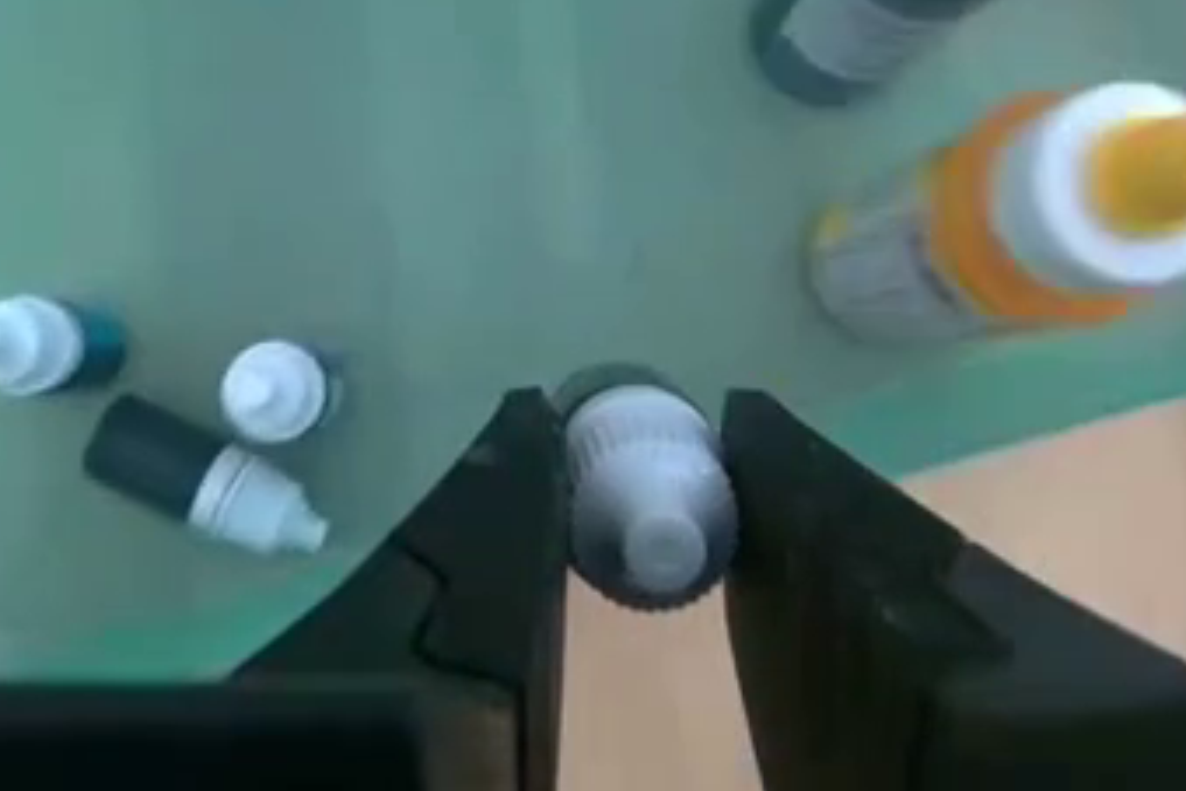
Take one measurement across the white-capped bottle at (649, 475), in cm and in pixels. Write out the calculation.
Physical span ≈ 2.0 cm
Edge pixels: (642, 387), (660, 610)
Apparent span = √((660 − 642)² + (610 − 387)²) = 224 px
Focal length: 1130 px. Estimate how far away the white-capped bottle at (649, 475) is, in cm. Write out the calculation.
Depth = focal length × physical span ÷ apparent span = 1130 × 2.0 ÷ 224 = 10.1 cm
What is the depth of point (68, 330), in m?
0.21
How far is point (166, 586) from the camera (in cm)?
23.3
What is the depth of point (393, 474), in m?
0.24
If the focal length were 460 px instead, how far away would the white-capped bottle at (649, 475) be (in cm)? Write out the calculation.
Depth = focal length × physical span ÷ apparent span = 460 × 2.0 ÷ 224 = 4.1 cm
